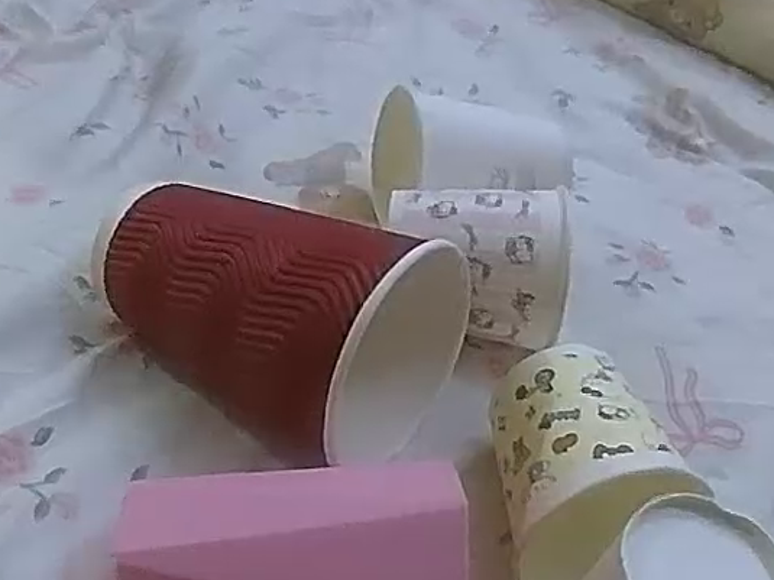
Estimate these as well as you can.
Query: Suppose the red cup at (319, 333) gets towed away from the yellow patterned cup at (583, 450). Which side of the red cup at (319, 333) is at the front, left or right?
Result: Left
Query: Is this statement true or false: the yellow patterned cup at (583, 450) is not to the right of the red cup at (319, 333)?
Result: False
